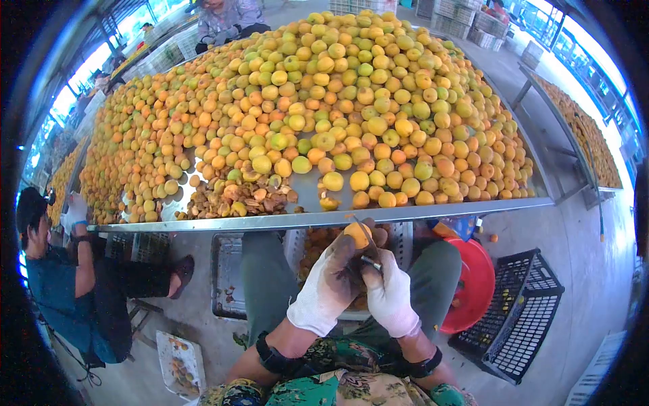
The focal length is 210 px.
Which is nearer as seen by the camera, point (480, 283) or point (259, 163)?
point (259, 163)

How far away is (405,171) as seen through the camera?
0.445m

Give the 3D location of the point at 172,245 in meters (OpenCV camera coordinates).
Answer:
(-0.784, 0.170, 0.778)

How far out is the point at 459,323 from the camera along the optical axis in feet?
2.128

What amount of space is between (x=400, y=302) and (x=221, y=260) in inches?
32.44

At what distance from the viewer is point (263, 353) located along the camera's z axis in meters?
0.232

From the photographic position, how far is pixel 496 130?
0.437 meters

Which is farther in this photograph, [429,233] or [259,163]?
[429,233]

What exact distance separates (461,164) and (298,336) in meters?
0.508

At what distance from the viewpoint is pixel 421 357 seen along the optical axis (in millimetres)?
243

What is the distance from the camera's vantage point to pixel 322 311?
0.244 m

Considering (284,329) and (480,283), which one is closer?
(284,329)

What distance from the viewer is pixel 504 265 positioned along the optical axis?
630 millimetres

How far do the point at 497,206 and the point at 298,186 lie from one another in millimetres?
505

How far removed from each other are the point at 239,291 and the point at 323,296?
2.349 feet

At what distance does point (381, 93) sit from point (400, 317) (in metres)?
0.494

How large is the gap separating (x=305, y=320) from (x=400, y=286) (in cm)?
13.6

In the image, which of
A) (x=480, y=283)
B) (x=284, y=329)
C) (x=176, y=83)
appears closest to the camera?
(x=284, y=329)

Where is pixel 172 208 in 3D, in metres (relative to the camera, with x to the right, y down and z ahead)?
(-0.480, -0.004, 0.485)

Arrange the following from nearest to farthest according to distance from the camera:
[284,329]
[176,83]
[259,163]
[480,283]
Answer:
[284,329] < [259,163] < [176,83] < [480,283]

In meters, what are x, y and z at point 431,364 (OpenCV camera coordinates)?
(0.156, 0.246, 0.238)

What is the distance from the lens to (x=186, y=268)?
0.774m

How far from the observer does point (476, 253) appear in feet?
2.417
